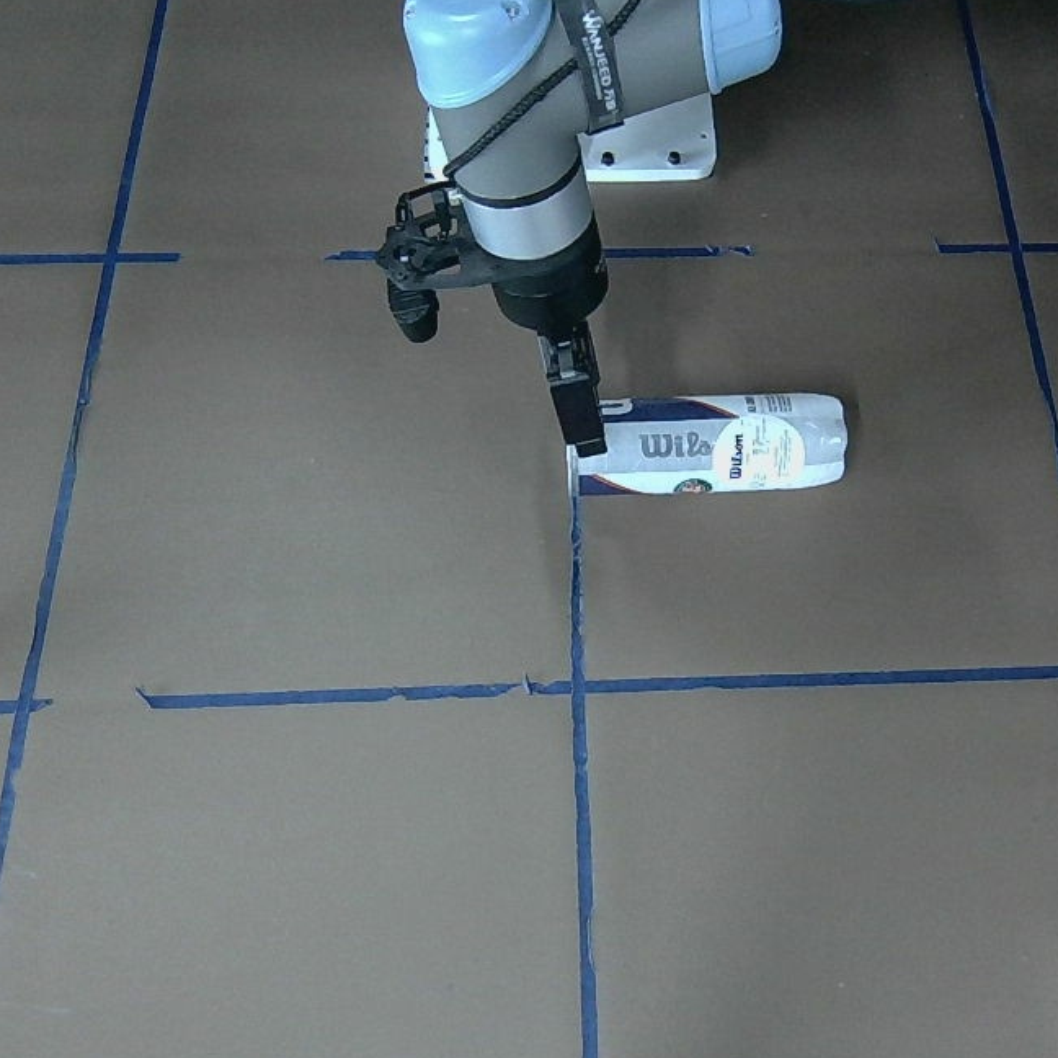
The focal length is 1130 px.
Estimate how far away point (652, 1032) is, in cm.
74.3
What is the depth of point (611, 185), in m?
1.026
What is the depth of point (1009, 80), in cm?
110.5
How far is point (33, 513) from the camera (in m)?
0.867
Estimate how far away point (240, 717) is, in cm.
81.3
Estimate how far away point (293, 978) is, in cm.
74.6
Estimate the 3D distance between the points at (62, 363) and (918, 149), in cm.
78.0
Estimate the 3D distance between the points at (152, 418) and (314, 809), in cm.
35.7
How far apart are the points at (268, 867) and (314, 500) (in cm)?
28.0
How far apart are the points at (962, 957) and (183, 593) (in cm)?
61.9
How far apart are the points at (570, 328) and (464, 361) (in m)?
0.241
